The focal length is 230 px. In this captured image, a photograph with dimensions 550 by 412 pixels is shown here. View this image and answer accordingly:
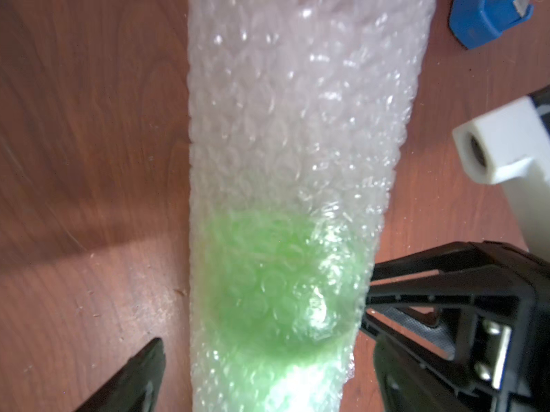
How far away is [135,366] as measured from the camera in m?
0.074

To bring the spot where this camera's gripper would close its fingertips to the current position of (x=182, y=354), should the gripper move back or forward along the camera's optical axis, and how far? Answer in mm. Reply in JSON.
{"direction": "forward", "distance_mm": 59}

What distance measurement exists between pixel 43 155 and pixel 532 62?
517mm

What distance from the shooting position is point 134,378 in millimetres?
71

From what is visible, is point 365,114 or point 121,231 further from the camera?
point 121,231

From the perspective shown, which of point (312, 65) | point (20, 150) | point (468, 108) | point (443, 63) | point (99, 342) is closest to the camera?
point (312, 65)

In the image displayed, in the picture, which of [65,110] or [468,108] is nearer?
[65,110]

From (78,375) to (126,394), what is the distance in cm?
9.7

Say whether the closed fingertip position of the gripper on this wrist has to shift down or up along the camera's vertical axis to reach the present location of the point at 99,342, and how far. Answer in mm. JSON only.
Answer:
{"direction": "down", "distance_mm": 21}

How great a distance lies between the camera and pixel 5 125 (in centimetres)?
9.8

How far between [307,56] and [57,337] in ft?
0.561

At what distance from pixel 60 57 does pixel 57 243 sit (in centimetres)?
8.1

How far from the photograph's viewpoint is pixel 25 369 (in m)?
0.115

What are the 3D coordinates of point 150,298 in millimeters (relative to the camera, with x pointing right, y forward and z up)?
(-76, 138, -52)

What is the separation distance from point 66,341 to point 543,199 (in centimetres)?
24.0

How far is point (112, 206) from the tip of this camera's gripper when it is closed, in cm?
10.3

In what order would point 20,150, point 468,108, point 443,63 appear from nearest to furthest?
1. point 20,150
2. point 443,63
3. point 468,108

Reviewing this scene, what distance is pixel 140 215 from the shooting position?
0.128m

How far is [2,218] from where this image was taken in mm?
102

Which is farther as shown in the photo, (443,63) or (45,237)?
(443,63)

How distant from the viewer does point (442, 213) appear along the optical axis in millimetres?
277

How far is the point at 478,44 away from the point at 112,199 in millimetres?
336

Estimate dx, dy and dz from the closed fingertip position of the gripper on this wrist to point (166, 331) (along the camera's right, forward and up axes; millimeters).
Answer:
(-69, 52, -23)

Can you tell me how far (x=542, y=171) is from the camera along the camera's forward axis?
9.7 centimetres

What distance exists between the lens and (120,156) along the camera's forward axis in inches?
4.69

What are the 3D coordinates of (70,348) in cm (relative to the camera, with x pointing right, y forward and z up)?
(-11.2, 12.3, -7.3)

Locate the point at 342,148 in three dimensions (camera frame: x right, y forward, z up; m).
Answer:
(0.021, 0.073, 0.017)
